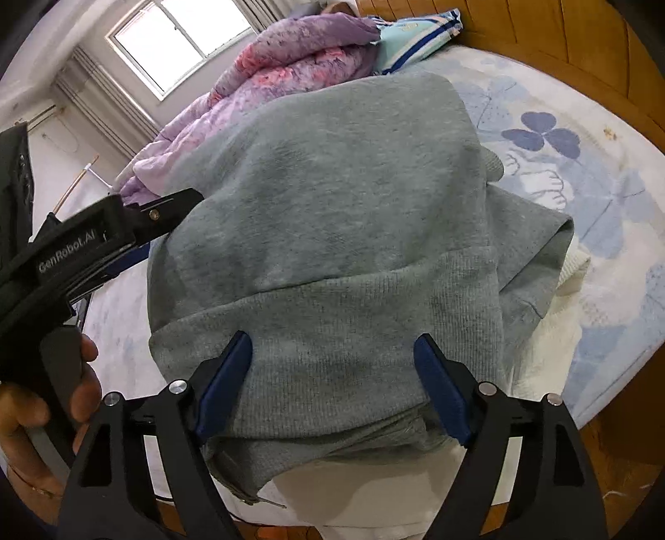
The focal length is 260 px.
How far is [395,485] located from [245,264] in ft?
0.685

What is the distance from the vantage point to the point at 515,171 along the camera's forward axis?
33.3 centimetres

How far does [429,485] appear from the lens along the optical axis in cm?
14.5

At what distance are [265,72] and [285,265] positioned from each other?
77.6 cm

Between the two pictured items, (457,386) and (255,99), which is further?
(255,99)

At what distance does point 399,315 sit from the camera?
110 mm

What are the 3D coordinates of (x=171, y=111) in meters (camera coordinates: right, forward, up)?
(-1.895, 2.123, 1.933)

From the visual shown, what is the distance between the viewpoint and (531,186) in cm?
30.8

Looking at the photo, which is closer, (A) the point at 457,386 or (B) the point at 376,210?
(A) the point at 457,386

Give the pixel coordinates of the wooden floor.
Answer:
(615,440)

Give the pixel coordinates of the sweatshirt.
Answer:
[333, 216]

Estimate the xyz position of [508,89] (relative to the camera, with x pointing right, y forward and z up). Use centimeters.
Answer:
(44.5, 39.7, 46.6)

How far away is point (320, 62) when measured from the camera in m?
0.549

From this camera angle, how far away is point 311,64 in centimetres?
55.1

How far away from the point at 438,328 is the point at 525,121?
56.3 centimetres

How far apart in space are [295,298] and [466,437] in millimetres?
87

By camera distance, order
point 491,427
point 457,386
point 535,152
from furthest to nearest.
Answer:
point 535,152 → point 457,386 → point 491,427

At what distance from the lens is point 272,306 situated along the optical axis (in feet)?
0.365

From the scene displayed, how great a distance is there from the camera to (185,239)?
0.118m
